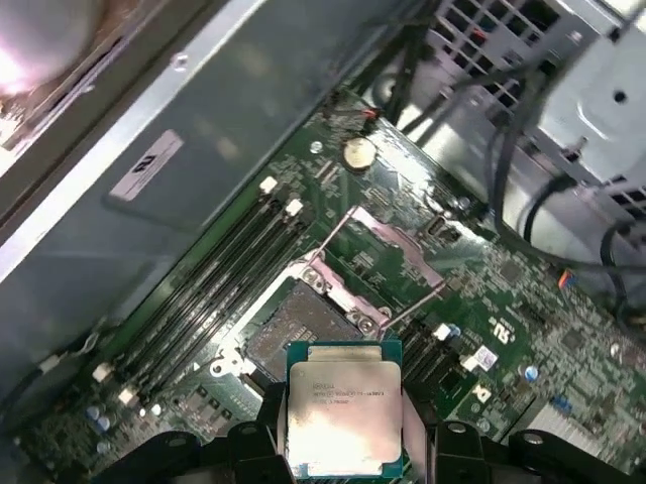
* **the cpu at x=342, y=404 depth value (mm):** 152
* **true distance the cpu at x=342, y=404 to the spot at x=368, y=64 (mm):** 224
* **the spot at x=209, y=205 distance from viewpoint (mm):** 231
* **measured depth of the spot at x=146, y=143 (mm):** 134
